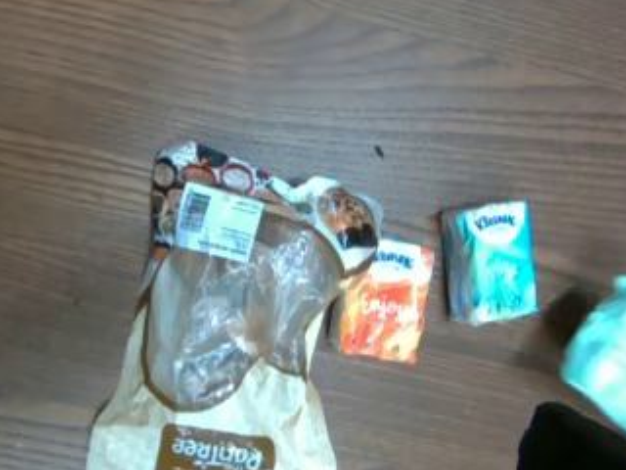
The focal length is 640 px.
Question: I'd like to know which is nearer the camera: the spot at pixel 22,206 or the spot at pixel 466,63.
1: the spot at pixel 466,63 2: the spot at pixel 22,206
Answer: 2

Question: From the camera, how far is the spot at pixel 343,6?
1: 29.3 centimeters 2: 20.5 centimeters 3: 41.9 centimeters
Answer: 3

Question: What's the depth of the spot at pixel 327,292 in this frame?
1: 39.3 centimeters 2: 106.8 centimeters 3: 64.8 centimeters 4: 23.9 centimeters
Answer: 1

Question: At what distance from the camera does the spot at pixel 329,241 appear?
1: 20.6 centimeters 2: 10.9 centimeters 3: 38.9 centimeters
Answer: 3

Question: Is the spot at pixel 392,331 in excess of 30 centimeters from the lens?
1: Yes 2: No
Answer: 1

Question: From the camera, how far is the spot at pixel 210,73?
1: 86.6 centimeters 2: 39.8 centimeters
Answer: 2

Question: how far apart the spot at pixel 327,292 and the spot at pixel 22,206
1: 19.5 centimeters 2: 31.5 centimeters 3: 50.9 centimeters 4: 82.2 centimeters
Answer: 1

